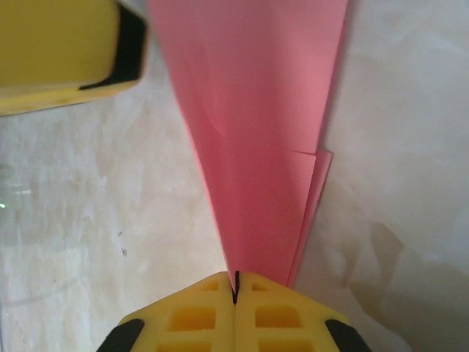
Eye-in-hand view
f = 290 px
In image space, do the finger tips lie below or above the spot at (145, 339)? Above.
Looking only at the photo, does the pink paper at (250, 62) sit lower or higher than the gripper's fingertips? Higher.
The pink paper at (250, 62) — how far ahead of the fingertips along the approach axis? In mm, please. 47 mm forward.
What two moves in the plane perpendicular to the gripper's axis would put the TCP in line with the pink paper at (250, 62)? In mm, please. 5 mm right, then 65 mm up.
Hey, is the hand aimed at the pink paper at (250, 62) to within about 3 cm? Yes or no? No
